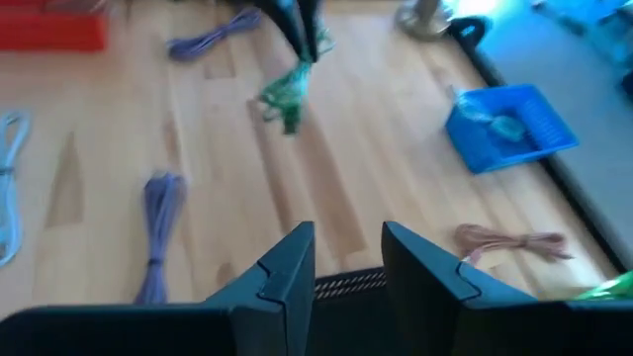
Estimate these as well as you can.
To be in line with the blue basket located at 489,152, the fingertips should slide two hundred one millimetres right.
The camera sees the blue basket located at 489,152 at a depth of four hundred eight millimetres.
